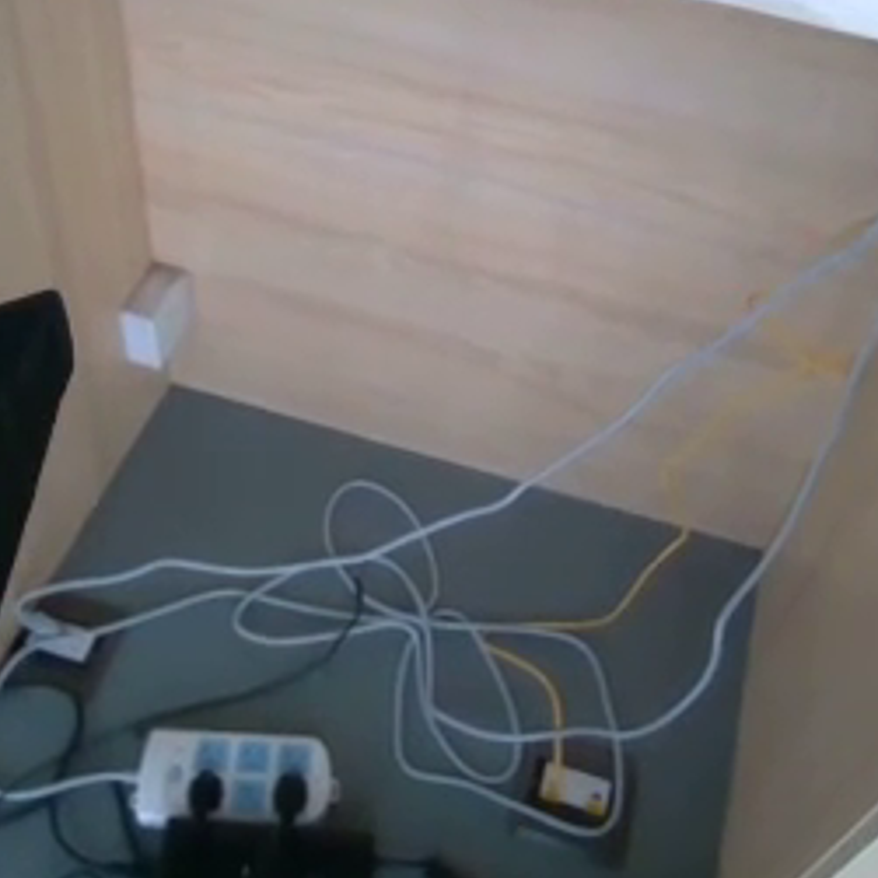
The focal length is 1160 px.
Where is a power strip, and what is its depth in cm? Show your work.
Location: (239, 774)
Edge pixels: (138, 778), (334, 778)
Span in the image = 334 − 138 = 196 px
True span ≈ 17.5 cm
Distance = focal length × true span / span in the image = 1160 × 17.5 / 196 = 103.6 cm
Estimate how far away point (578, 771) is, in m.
1.093
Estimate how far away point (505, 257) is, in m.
1.060
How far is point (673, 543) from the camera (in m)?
1.239
